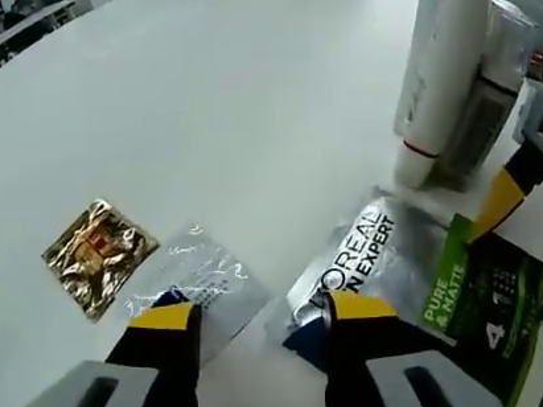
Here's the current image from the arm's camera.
- For the log: distance between the white table at <197, 90> and the tall white tube at <447, 24>?
- 21.8 centimetres
- Estimate, in the real 3D scene, the distance from the surface at <82, 131> to the gold sachet at <97, 253>.
- 14.2 centimetres
- Judging from the image, how far is the small silver sachet at <205, 272> from the squat bottle at <492, 97>?
- 17.6 centimetres
- camera to the squat bottle at <492, 97> distance pls
- 10.3 centimetres
